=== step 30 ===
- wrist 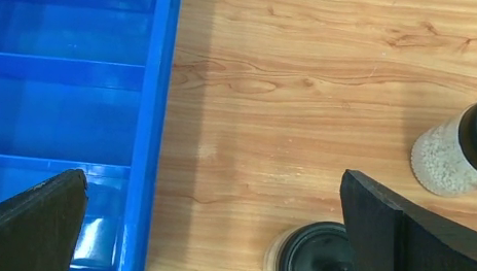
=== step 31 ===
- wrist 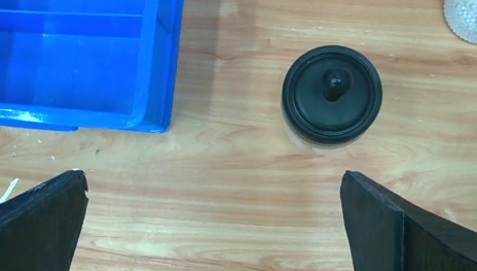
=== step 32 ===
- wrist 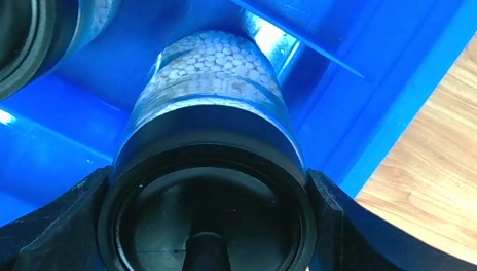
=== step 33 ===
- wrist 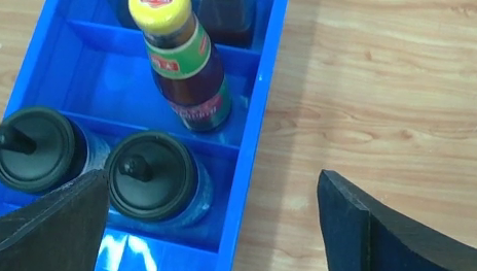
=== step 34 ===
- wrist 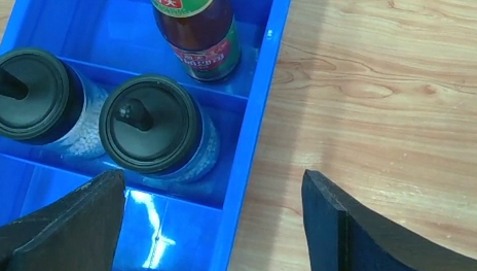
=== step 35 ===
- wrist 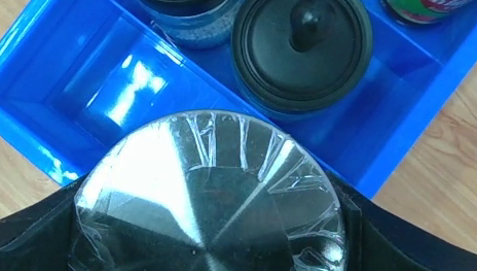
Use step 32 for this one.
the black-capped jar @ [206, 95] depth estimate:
12.9 cm
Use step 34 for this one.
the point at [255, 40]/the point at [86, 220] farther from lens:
the point at [255, 40]
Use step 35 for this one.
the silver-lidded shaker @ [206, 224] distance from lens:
10.6 cm
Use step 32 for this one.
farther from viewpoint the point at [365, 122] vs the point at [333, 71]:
the point at [333, 71]
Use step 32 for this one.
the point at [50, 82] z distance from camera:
22.3 cm
